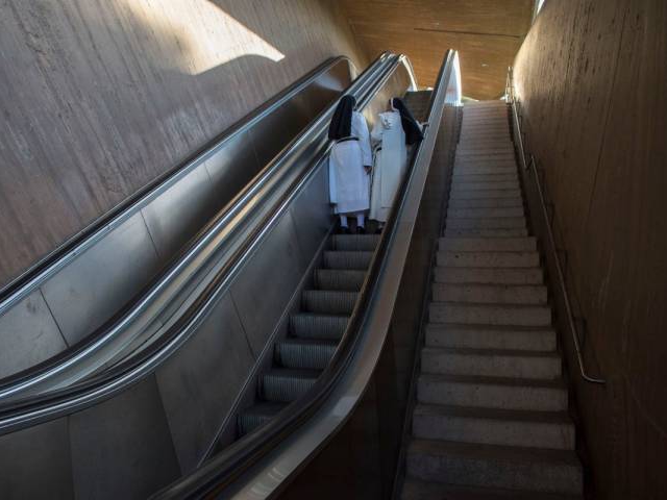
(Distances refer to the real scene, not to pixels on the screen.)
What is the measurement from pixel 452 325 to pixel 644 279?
6.11 ft

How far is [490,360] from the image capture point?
352cm

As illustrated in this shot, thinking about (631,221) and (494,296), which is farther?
(494,296)

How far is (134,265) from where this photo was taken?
3490 millimetres

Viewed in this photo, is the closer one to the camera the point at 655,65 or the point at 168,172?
the point at 655,65

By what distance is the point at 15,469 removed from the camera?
78.2 inches

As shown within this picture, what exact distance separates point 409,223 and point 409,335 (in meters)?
0.69

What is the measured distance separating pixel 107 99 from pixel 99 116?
0.17 metres

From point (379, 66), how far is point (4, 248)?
6.43 meters

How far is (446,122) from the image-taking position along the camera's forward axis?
7.13 meters

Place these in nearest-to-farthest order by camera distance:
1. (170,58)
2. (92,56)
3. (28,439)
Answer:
(28,439), (92,56), (170,58)

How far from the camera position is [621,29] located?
258cm

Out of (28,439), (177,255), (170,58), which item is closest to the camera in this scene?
(28,439)

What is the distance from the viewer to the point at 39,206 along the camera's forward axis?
3.03 meters

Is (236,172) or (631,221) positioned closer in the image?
(631,221)

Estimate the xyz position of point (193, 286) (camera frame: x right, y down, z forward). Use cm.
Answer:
(-73, 19, 311)

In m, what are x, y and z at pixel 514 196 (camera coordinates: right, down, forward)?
(1.84, -0.55, 6.12)

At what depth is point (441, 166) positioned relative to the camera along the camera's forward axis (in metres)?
5.94

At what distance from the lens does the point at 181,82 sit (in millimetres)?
4673

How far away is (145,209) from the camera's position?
3708mm

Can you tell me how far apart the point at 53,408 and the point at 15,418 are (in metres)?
0.17

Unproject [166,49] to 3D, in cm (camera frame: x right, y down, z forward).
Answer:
(-128, -154, 455)

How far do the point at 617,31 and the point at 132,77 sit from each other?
299 cm
